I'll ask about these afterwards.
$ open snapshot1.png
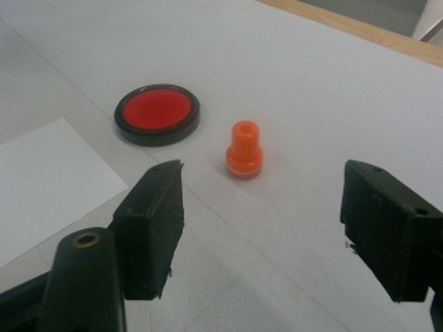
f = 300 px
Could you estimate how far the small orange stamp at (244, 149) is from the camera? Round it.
20 cm
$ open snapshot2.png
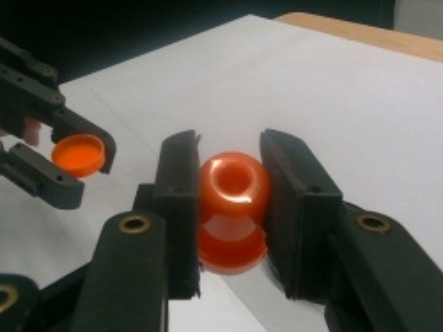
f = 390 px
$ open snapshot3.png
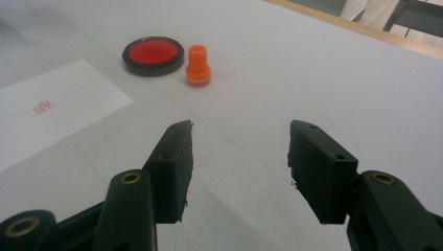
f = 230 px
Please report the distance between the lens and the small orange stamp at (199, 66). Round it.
23 cm
